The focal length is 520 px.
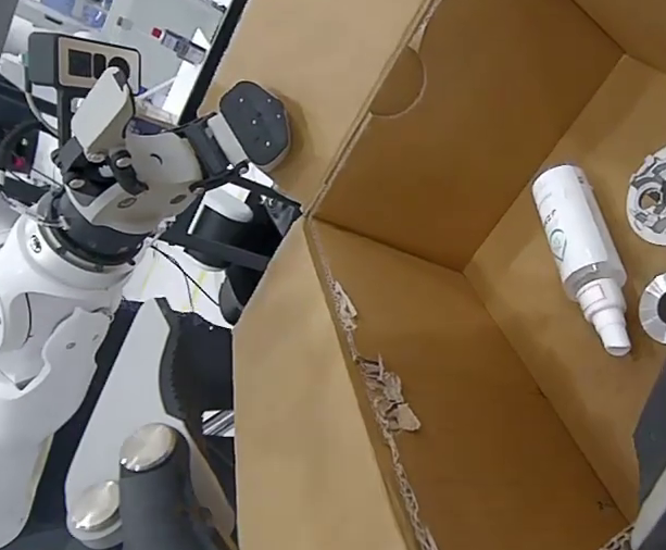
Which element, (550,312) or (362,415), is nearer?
(362,415)

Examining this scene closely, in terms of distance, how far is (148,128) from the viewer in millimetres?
369

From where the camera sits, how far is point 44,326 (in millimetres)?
428

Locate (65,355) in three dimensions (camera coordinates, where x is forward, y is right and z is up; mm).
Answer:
(452, -196, -61)

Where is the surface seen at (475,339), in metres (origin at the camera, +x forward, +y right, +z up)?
(0.356, 0.097, -0.047)

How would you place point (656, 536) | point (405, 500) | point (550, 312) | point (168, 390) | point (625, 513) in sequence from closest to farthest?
point (656, 536)
point (168, 390)
point (405, 500)
point (625, 513)
point (550, 312)

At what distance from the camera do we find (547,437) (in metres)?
0.299

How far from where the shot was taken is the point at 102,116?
295mm

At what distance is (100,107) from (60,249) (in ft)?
0.423

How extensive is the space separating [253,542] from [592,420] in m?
0.203

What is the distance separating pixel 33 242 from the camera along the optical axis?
390 mm

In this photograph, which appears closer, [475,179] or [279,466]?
[279,466]

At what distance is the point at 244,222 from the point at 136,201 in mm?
930

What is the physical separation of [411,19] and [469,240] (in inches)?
7.20

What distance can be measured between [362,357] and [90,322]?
25.1cm

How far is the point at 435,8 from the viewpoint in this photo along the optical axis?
12.40 inches

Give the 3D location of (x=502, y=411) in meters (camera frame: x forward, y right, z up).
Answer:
(0.301, 0.098, -0.082)

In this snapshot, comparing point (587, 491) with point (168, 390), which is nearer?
point (168, 390)

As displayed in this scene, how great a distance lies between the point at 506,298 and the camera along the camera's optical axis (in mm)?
393

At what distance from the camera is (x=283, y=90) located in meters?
0.391

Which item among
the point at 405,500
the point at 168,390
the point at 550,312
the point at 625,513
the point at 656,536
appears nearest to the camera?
the point at 656,536

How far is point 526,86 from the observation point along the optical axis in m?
0.354

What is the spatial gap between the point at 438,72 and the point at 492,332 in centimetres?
18.9
